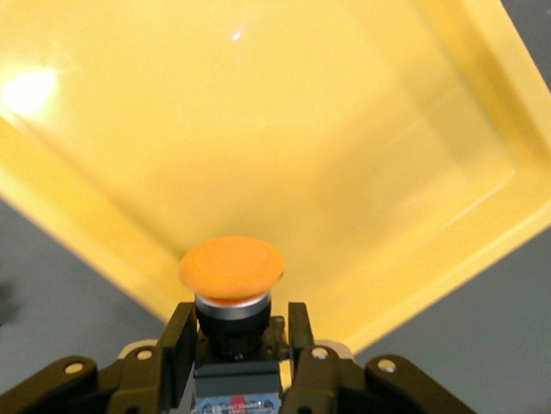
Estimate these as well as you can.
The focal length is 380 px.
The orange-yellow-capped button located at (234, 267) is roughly 3.6 cm across.
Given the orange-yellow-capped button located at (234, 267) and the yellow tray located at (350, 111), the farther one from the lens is the yellow tray.
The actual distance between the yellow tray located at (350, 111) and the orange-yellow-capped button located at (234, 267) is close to 14.0 cm.
